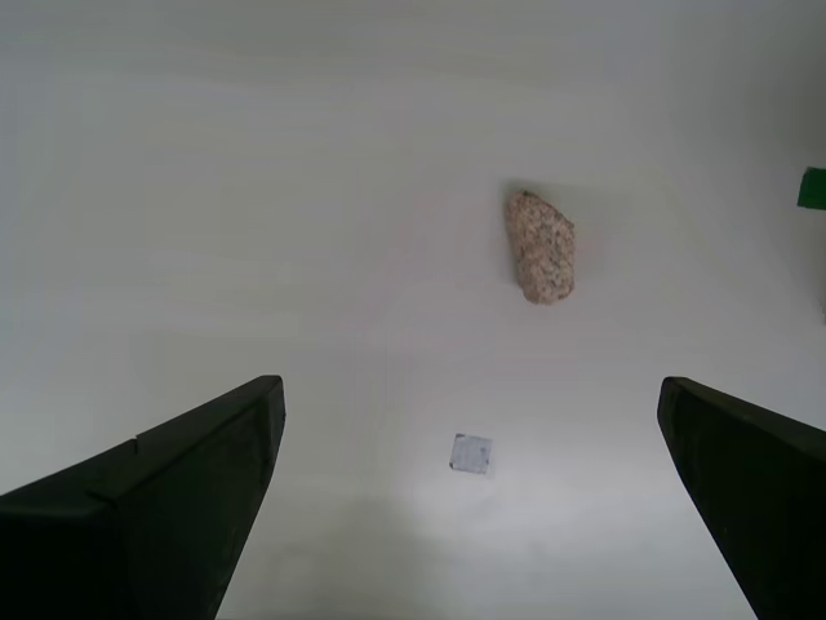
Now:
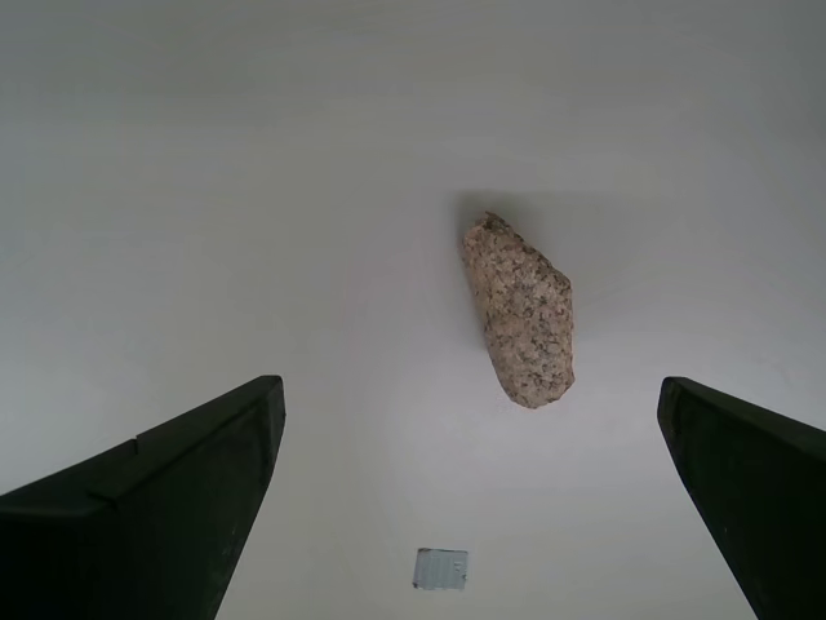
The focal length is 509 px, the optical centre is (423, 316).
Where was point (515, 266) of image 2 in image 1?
[541, 214]
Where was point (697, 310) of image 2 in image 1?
[651, 268]
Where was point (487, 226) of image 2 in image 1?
[524, 194]
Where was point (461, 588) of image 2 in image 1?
[485, 471]
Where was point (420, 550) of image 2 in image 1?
[456, 436]
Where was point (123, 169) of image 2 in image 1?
[305, 142]
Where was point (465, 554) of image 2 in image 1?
[489, 442]
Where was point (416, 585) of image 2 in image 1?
[452, 465]
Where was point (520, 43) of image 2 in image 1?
[547, 94]
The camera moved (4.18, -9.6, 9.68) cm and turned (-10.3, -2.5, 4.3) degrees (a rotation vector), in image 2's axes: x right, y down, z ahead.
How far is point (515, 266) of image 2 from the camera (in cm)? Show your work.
Same point in image 1: (541, 214)
Lens distortion: small
Without the rotation = (541, 214) rotated by (10.3, 2.5, -4.3) degrees = (560, 102)
Disparity in y = 102 − 266 = -164 px
Pixels from centre = 102 − 316 = -214 px
Depth = (focal length × move down − pixels from centre × move ahead) / disparity = (509 × (-9.6) − (-214) × 9.68) / (-164) = (-4886.4 − (-2071.52)) / (-164) = -2814.88 / (-164) = 17.2 cm
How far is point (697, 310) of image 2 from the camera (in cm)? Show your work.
Same point in image 1: (651, 268)
Lens distortion: small
Without the rotation = (651, 268) rotated by (10.3, 2.5, -4.3) degrees = (679, 152)
Disparity in y = 152 − 310 = -158 px
Pixels from centre = 152 − 316 = -164 px
Depth = (focal length × move down − pixels from centre × move ahead) / disparity = (509 × (-9.6) − (-164) × 9.68) / (-158) = (-4886.4 − (-1587.52)) / (-158) = -3298.88 / (-158) = 20.9 cm
